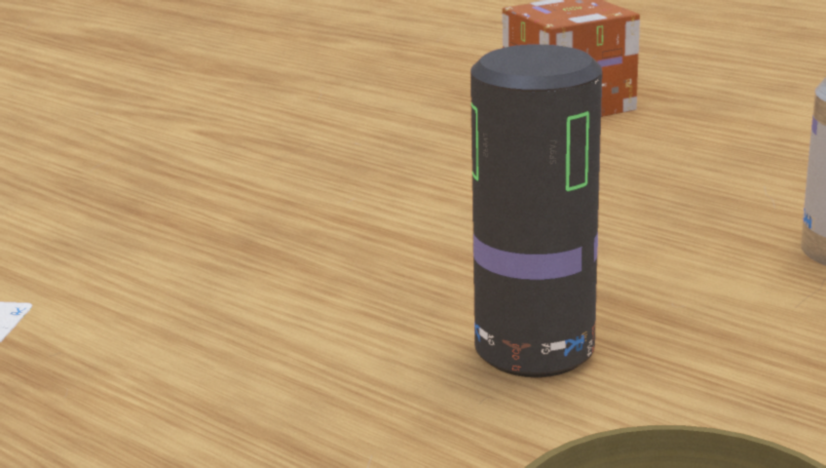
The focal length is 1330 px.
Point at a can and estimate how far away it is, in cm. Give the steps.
Location: (535, 207)
Edges: (536, 44), (536, 376)
Apparent size = 376 - 44 = 332 px
Actual size ~ 13.9 cm
Depth = focal length * actual size / apparent size = 1330 * 13.9 / 332 = 55.7 cm
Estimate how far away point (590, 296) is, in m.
0.562
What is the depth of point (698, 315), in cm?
61.6
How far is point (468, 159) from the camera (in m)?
0.812
